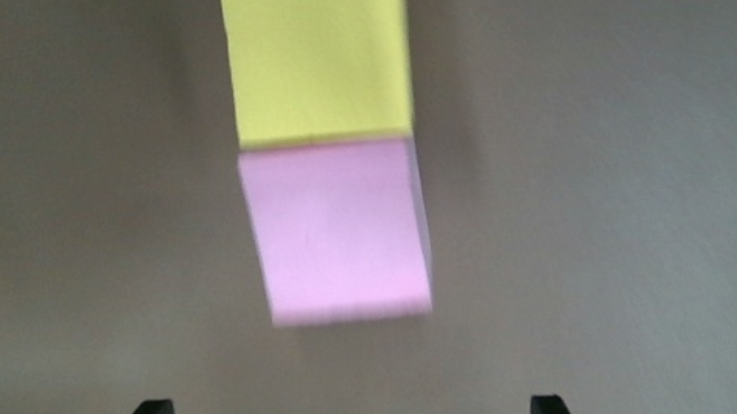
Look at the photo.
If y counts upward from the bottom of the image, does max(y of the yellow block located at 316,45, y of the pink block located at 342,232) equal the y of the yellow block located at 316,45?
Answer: yes
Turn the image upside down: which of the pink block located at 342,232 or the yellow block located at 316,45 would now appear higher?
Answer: the pink block
